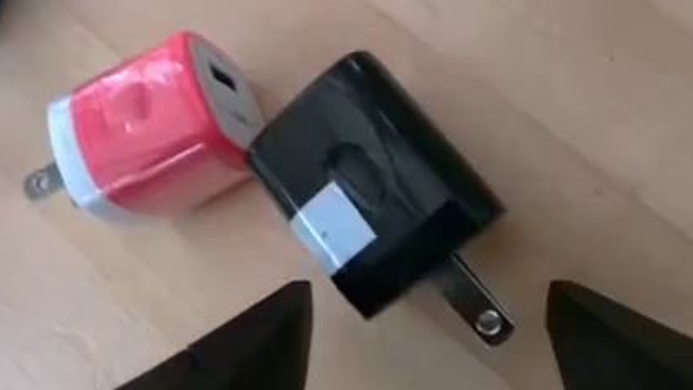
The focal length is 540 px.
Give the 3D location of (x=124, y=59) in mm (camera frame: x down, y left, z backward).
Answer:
(-35, 57, -146)

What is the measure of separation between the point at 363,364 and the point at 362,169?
5.1cm

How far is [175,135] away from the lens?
4.22 inches

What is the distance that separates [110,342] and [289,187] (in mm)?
77

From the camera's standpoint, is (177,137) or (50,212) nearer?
(177,137)

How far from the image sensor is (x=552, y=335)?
10.3 centimetres

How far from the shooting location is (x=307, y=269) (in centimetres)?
12.7

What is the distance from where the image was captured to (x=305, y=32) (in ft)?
0.429

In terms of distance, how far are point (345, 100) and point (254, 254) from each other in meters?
0.052

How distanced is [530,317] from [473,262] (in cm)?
1.6

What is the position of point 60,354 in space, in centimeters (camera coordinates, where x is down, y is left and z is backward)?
(4.2, 7.5, -14.6)

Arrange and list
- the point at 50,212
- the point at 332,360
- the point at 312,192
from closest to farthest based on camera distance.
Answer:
the point at 312,192 < the point at 332,360 < the point at 50,212

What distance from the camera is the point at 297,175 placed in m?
0.098

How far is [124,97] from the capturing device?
0.109 metres

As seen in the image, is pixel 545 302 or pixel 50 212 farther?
pixel 50 212

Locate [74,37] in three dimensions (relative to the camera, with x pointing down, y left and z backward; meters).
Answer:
(-0.042, 0.073, -0.152)

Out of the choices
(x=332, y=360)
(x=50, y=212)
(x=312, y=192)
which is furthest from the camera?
(x=50, y=212)

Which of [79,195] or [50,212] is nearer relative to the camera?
[79,195]

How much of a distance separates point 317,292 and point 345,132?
46 mm

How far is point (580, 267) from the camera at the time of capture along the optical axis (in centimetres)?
10.8

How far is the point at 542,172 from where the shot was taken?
112 mm

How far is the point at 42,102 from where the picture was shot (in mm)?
153

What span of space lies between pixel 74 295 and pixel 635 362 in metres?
0.134
